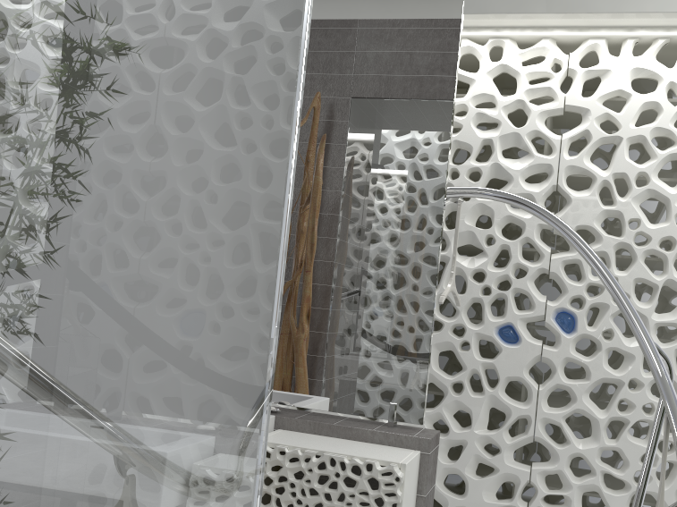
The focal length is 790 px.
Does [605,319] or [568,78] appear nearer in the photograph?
[605,319]

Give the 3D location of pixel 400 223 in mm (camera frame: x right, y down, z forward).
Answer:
(210, -100, 2707)

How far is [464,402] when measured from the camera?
4805mm

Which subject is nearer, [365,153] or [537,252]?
[365,153]

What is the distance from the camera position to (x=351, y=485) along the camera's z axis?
2548 mm

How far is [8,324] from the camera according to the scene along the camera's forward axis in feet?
1.80

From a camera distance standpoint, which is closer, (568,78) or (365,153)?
(365,153)

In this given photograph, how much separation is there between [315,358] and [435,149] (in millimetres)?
825

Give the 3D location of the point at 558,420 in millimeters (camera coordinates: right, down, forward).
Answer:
(1291, 982, 4652)

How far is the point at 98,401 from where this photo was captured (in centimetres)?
66

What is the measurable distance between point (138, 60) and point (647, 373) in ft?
14.6

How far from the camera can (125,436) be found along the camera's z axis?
0.71 meters

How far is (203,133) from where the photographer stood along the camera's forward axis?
0.81 meters

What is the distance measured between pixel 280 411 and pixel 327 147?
0.94 m

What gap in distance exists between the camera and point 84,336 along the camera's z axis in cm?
64

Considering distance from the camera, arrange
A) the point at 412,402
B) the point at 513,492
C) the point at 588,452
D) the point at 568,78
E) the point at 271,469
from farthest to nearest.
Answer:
the point at 568,78
the point at 513,492
the point at 588,452
the point at 412,402
the point at 271,469

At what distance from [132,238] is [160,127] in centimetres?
11

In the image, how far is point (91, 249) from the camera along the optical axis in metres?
0.64

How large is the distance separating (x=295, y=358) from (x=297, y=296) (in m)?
0.22

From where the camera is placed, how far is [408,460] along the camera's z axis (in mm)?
2315

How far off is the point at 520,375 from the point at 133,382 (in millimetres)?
4252

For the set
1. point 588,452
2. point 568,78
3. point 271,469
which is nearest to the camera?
point 271,469

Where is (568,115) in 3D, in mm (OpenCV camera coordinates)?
(1550, -928, 5394)
